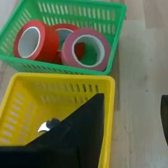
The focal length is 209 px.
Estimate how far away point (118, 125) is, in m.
0.252
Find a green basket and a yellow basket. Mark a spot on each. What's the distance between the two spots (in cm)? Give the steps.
Green basket: at (109, 10), depth ≈ 28.5 cm
Yellow basket: at (19, 109), depth ≈ 23.1 cm
Gap across the image ≈ 15.9 cm
Depth gap = 28.5 - 23.1 = 5.4 cm
Total distance = sqrt(gap across the image^2 + depth gap^2) = sqrt(15.9^2 + 5.4^2) = 16.8 cm
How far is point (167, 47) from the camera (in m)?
0.309
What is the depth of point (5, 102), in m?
0.212
